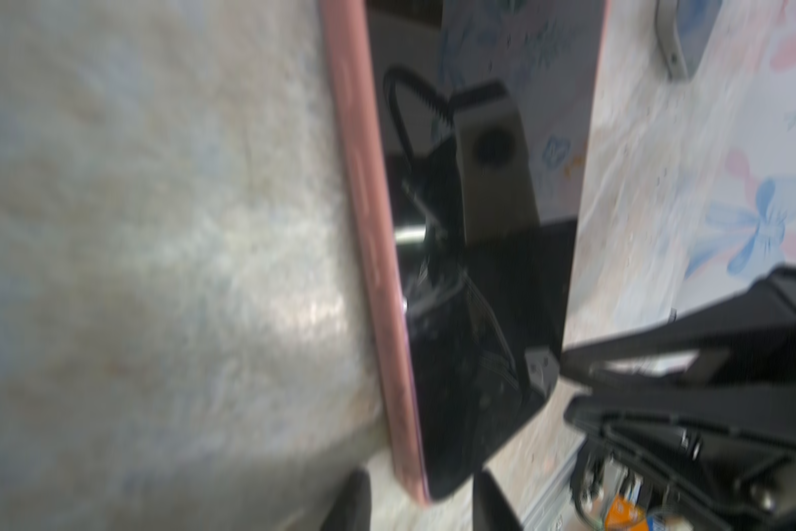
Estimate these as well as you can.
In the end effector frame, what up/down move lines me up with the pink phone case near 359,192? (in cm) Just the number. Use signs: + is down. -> -7.5
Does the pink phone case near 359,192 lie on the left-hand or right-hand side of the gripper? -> left
